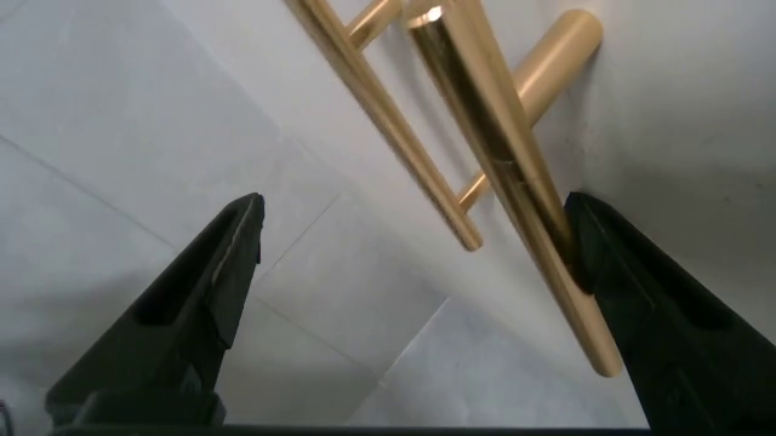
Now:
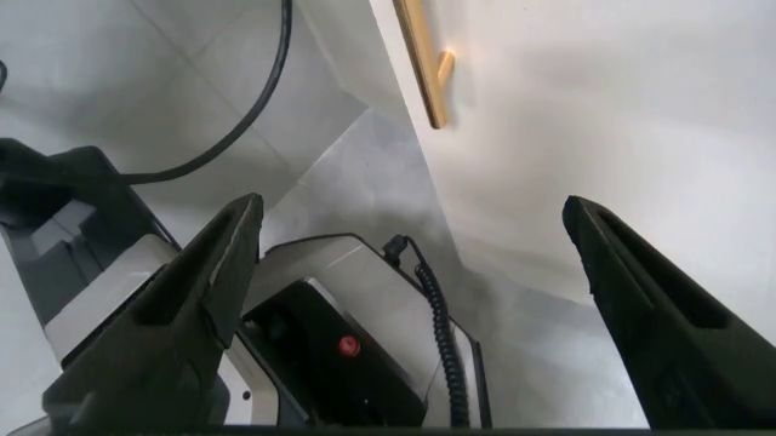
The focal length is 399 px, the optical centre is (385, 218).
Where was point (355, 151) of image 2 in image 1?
[440, 349]
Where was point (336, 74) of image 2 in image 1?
[406, 273]
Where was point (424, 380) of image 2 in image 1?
out of view
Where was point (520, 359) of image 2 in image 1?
out of view
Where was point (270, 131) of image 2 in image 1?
[337, 344]
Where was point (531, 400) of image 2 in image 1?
out of view
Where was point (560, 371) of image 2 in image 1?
out of view
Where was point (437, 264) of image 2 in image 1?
out of view
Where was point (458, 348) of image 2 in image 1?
out of view
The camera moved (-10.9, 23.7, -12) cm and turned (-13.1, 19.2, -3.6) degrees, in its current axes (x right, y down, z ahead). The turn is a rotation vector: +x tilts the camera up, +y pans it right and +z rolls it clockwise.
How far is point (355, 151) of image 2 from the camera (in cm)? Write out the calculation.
Same point in image 1: (440, 349)
Lens distortion: small
Without the rotation = (440, 349) rotated by (13.1, -19.2, 3.6) degrees = (300, 253)
Disparity in y = 253 - 151 = 102 px
Pixels from centre = 253 - 218 = 35 px
Depth = (focal length * move down - pixels from centre * move ahead) / disparity = (399 * 23.7 - 35 * (-12)) / 102 = (9456.3 - (-420)) / 102 = 9876.3 / 102 = 96.8 cm
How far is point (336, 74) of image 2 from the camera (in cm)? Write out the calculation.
Same point in image 1: (406, 273)
Lens distortion: small
Without the rotation = (406, 273) rotated by (13.1, -19.2, 3.6) degrees = (268, 178)
Disparity in y = 178 - 74 = 104 px
Pixels from centre = 178 - 218 = -40 px
Depth = (focal length * move down - pixels from centre * move ahead) / disparity = (399 * 23.7 - (-40) * (-12)) / 104 = (9456.3 - 480) / 104 = 8976.3 / 104 = 86.3 cm
